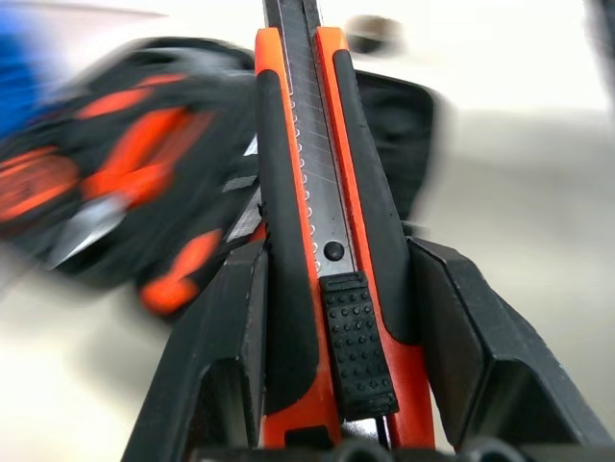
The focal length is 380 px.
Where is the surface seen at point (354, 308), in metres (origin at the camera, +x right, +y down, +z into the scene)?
(0.010, 0.016, 0.078)

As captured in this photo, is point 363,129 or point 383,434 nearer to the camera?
point 383,434

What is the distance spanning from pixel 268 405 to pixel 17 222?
198 mm

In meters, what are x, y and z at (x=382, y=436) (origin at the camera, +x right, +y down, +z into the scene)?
(0.014, 0.038, 0.069)

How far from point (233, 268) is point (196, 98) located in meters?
0.209

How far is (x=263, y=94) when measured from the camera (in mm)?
107

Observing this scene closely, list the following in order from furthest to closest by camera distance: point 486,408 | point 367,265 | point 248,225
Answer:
point 248,225 → point 367,265 → point 486,408

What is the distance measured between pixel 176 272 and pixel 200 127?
10.1 centimetres

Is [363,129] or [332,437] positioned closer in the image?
[332,437]

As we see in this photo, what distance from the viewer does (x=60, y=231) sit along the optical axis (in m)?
0.196

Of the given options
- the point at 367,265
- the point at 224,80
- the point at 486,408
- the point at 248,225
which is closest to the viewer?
the point at 486,408

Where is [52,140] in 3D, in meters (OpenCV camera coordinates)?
(-0.157, -0.057, 0.232)

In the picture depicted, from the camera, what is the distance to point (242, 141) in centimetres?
23.5

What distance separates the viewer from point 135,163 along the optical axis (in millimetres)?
221

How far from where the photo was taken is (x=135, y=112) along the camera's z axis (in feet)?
0.787

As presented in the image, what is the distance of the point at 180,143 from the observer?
9.11 inches

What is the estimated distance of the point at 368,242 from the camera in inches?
3.42

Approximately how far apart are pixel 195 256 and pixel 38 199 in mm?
99

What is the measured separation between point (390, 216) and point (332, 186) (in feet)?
0.055

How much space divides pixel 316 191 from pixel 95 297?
15.8 cm

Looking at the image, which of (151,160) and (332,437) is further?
(151,160)

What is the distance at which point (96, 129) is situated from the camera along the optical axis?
23.4cm

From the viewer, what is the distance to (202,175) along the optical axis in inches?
8.64
